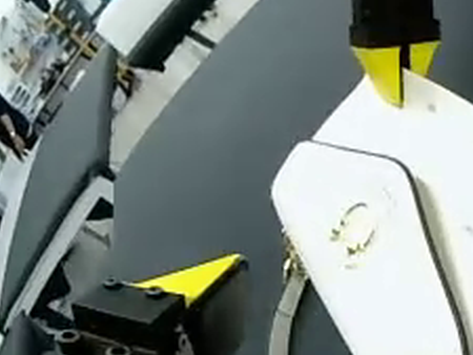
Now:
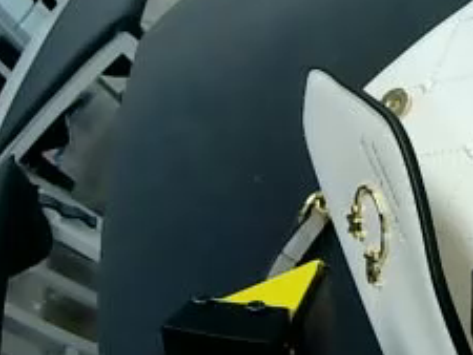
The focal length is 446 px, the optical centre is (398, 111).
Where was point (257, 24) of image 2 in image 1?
[211, 146]
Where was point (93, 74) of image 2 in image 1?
[78, 221]
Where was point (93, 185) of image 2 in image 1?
hidden
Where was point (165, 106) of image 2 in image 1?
[151, 233]
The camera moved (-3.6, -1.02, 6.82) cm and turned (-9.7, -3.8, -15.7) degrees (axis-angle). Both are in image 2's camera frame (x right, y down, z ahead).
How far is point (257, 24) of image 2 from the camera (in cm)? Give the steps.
Match in image 1: (211, 146)
Lens distortion: too large to triangulate
Depth by eye ≈ 45.6 cm
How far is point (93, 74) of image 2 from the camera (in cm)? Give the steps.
Match in image 1: (78, 221)
Lens distortion: too large to triangulate
Depth by eye ≈ 90.5 cm
